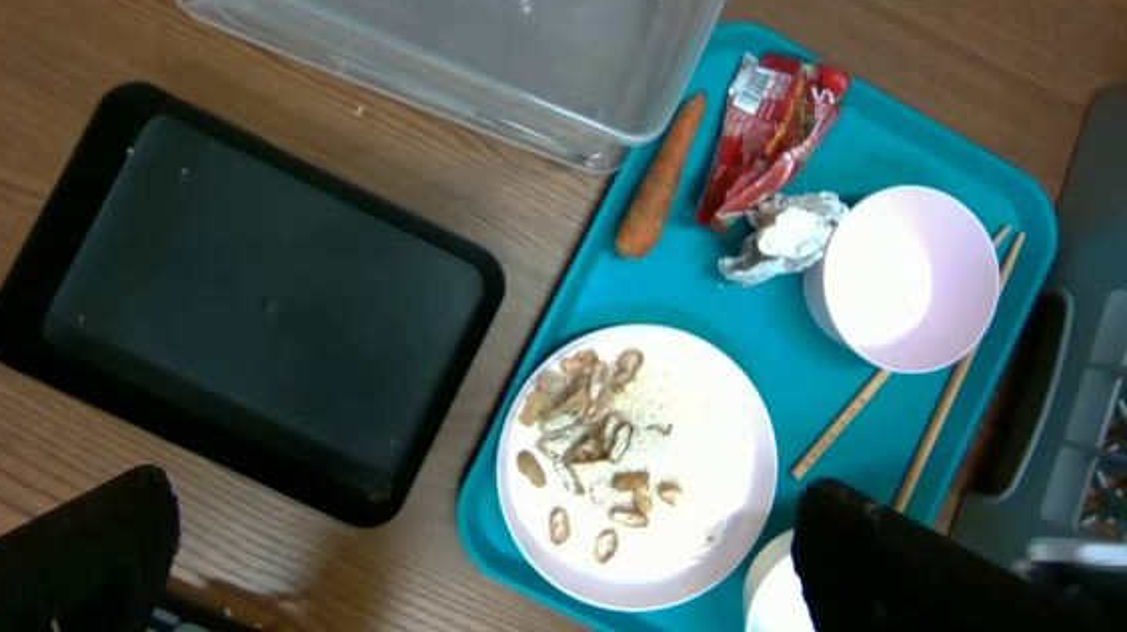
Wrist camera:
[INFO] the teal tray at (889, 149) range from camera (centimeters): 46.1
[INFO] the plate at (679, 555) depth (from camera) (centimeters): 43.7
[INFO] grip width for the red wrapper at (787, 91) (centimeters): 5.8
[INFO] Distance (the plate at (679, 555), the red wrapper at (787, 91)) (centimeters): 32.2
